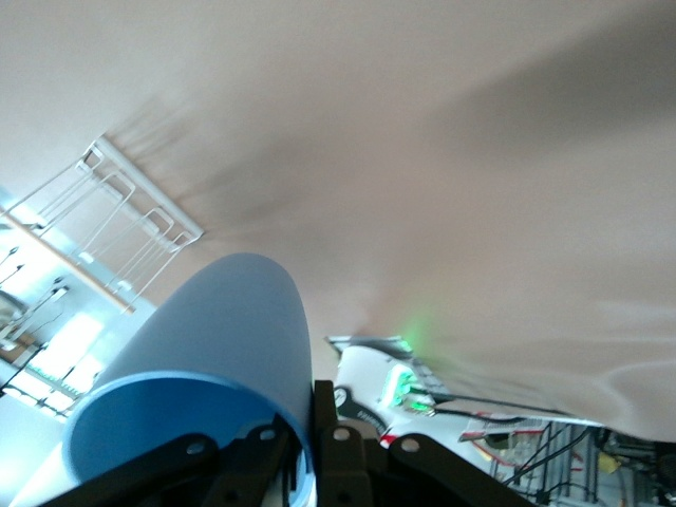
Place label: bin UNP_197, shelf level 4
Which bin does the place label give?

The label gives bin UNP_197.

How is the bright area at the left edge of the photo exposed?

Overexposed and washed out

is the cup seen at x=228, y=349 behind the spot at x=453, y=306 depth-wise
Return JSON.

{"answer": false}

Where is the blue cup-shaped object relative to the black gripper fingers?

The blue cup-shaped object is right next to the black gripper fingers, partly behind them.

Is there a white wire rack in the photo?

Yes, there is

Tell me the distance from the camera to the spot at x=356, y=99. Use millimeters. Return JSON.

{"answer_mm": 424}

Which has the lower depth value, the spot at x=202, y=331 or the spot at x=42, y=192? Return JSON.

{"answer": "spot at x=202, y=331"}

